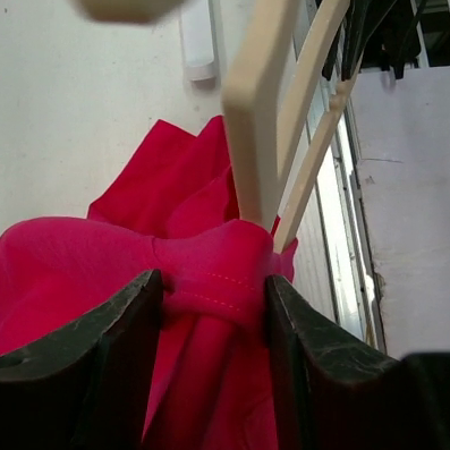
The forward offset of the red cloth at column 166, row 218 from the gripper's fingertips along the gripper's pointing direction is 7.5 inches.
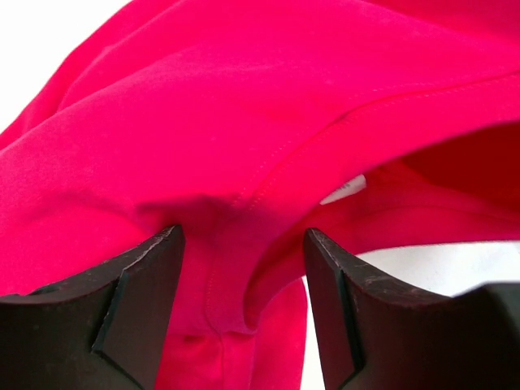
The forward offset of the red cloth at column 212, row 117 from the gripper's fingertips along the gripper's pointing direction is 1.2 inches.
